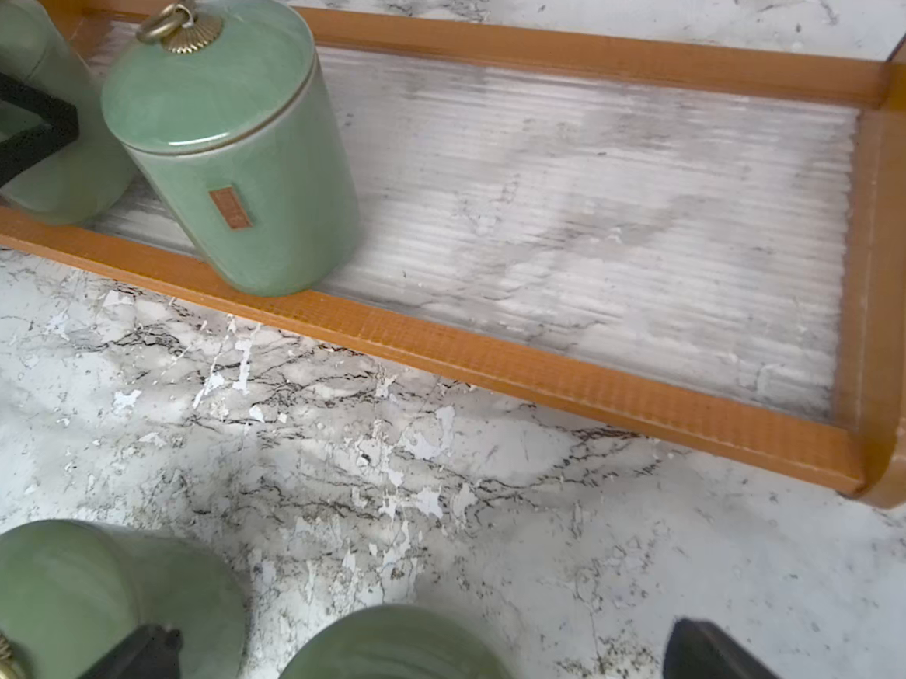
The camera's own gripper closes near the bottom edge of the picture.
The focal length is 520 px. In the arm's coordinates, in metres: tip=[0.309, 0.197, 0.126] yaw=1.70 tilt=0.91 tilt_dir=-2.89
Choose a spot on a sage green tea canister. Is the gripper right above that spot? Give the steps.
Sage green tea canister: pixel (60, 585)
Going straight down, the gripper lands at: (455, 651)
Offset right in the image ≈ -0.112 m
Offset up in the image ≈ 0.014 m
Image right, in the arm's axes = (cos(yaw), sin(yaw)) = (cos(1.70), sin(1.70)) = (-0.129, 0.992)
Image up, in the arm's axes = (-sin(yaw), cos(yaw)) = (-0.992, -0.129)
Move = offset right × image right + offset up × image up = -0.112 × (-0.129, 0.992) + 0.014 × (-0.992, -0.129) = (0.001, -0.113) m
Goal = tip + move = (0.309, 0.197) + (0.001, -0.113) = (0.310, 0.084) m
Length of the move = √(0.001² + (-0.113)²) = 0.113 m
Lined up (within 0.02 m)? 0.113 ≥ 0.02, so no
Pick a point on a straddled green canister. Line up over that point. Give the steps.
Straddled green canister: pixel (216, 93)
Going straight down, the gripper lands at: (455, 651)
Offset right in the image ≈ -0.071 m
Offset up in the image ≈ 0.151 m
Image right, in the arm's axes = (cos(yaw), sin(yaw)) = (cos(1.70), sin(1.70)) = (-0.129, 0.992)
Image up, in the arm's axes = (-sin(yaw), cos(yaw)) = (-0.992, -0.129)
Move = offset right × image right + offset up × image up = -0.071 × (-0.129, 0.992) + 0.151 × (-0.992, -0.129) = (-0.141, -0.090) m
Goal = tip + move = (0.309, 0.197) + (-0.141, -0.090) = (0.168, 0.107) m
Length of the move = √((-0.141)² + (-0.090)²) = 0.167 m
Lined up before moving (within 0.02 m)? 0.167 ≥ 0.02, so no
